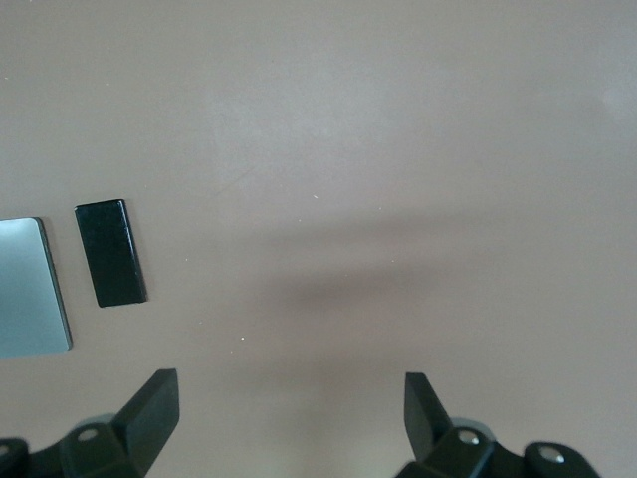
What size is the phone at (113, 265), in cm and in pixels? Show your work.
Physical size ≈ 15.7 cm
Endpoints: (98, 202), (123, 304)
Size in pixels = √((123 - 98)² + (304 - 202)²) = 105 px
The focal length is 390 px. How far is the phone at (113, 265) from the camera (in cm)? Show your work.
Distance = focal length × physical size / size in pixels = 390 × 15.7 / 105 = 58.3 cm
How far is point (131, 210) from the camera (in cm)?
56.5
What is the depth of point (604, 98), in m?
0.53
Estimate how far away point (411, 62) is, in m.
0.52
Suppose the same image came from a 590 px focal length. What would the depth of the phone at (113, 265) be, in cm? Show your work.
Distance = focal length × physical size / size in pixels = 590 × 15.7 / 105 = 88.2 cm
